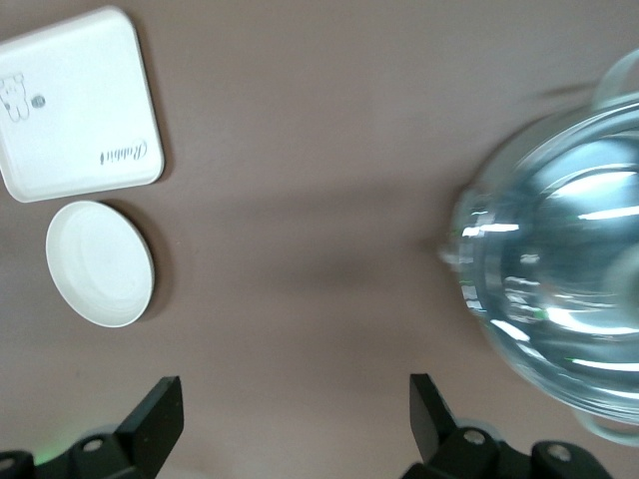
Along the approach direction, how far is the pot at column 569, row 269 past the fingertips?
198 mm.
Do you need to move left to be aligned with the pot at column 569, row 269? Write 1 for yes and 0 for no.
0
